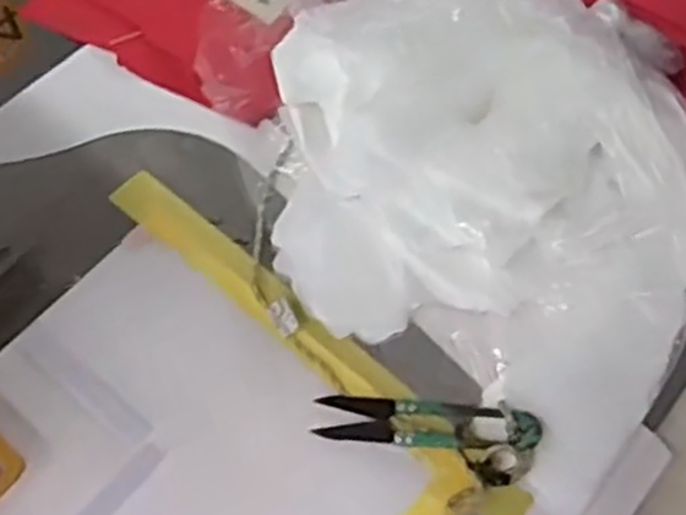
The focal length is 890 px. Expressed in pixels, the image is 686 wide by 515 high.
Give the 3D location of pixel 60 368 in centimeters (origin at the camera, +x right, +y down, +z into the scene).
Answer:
(-13.7, 5.4, 44.4)

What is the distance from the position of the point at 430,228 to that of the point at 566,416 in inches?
4.45

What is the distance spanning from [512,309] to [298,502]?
0.450ft

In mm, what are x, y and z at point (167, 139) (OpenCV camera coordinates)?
(-98, -66, 500)

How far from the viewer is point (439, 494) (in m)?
0.411

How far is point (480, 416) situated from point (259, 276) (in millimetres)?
132

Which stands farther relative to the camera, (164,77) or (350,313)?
(164,77)

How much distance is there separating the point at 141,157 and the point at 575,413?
0.267m

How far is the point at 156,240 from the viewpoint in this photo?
18.51 inches

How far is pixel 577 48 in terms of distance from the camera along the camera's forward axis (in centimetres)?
45.0

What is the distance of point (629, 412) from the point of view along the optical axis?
0.429 metres

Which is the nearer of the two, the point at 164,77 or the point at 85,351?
the point at 85,351

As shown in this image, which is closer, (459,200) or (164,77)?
(459,200)

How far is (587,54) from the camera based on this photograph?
1.477ft

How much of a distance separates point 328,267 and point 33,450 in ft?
0.538

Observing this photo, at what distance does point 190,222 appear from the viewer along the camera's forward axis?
47.6 centimetres

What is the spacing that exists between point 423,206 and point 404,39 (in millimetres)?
93

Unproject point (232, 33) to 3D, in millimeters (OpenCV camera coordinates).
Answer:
(-60, -122, 487)

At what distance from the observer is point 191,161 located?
49.6 cm

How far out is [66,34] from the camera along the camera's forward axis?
52.5 cm

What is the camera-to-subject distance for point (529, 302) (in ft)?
1.433
